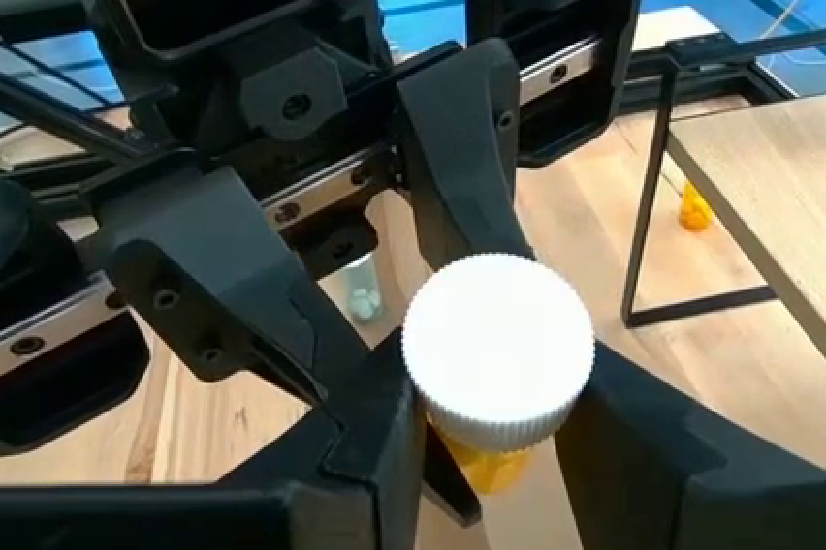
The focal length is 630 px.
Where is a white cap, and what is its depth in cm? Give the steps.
Pixel: (501, 339)
Opposite edges: (458, 260), (544, 438)
Size in the image = sqrt((544 - 458)**2 + (438 - 260)**2) = 198 px
Real size ~ 2.8 cm
Depth = focal length * real size / size in the image = 630 * 2.8 / 198 = 8.9 cm
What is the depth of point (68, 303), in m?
0.131
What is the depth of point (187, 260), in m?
0.116
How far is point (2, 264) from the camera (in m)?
0.116
